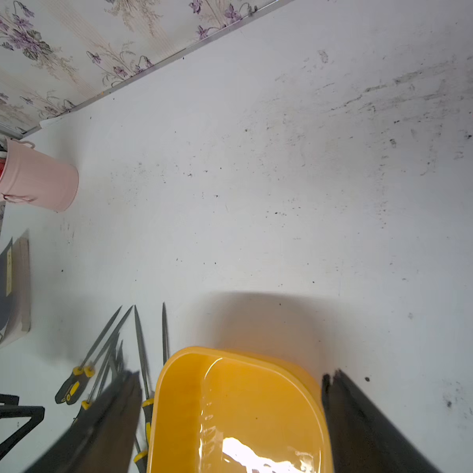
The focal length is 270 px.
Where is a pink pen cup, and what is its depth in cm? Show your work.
Position in the image: (38, 181)
Endpoints: (29, 203), (45, 154)
Span in pixels = sqrt((45 - 29)**2 + (203 - 154)**2) = 52 px
Physical span ~ 8.5 cm
Depth = focal length * physical span / span in pixels = 270 * 8.5 / 52 = 44.1 cm
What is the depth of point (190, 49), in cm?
43.5
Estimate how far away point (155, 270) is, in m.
0.375
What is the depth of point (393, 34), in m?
0.279
